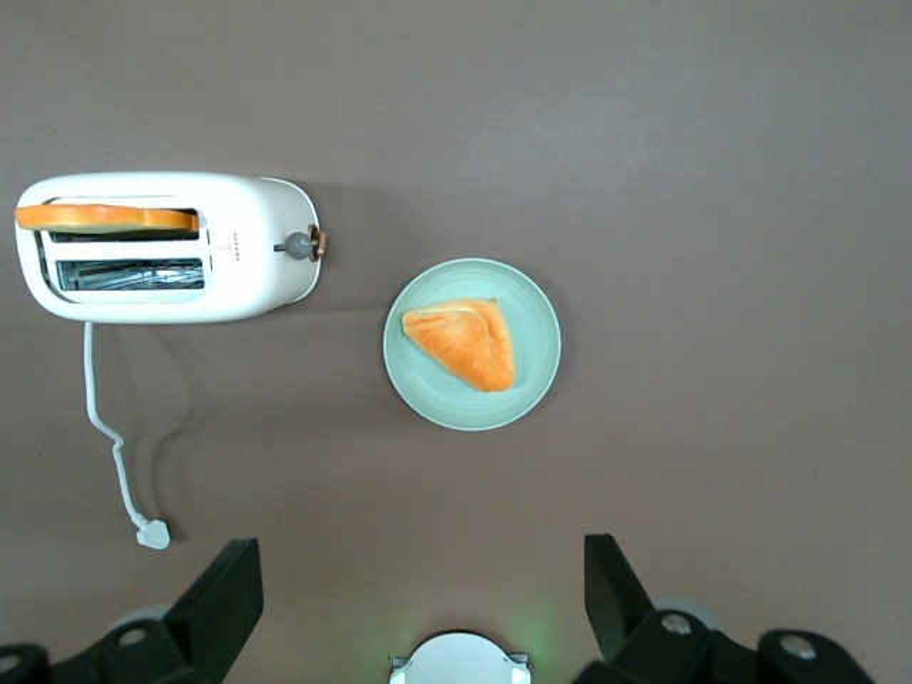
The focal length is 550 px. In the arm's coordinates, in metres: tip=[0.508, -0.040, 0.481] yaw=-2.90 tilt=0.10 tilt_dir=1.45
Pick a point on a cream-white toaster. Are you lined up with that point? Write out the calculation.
Cream-white toaster: pixel (248, 255)
Spot straight below the gripper: (469, 299)
Gap right in the picture ≈ -0.181 m
Gap up in the picture ≈ 0.060 m
Picture right, in the arm's axes = (cos(yaw), sin(yaw)) = (cos(-2.90), sin(-2.90)) = (-0.971, -0.239)
Picture up, in the arm's axes = (-sin(yaw), cos(yaw)) = (0.239, -0.971)
Move = gap right × picture right + gap up × picture up = -0.181 × (-0.971, -0.239) + 0.060 × (0.239, -0.971) = (0.190, -0.015) m
Goal = tip + move = (0.508, -0.040) + (0.190, -0.015) = (0.698, -0.055) m
Distance to move = √(0.190² + (-0.015)²) = 0.191 m
Lined up (within 0.02 m)? 0.191 ≥ 0.02, so no
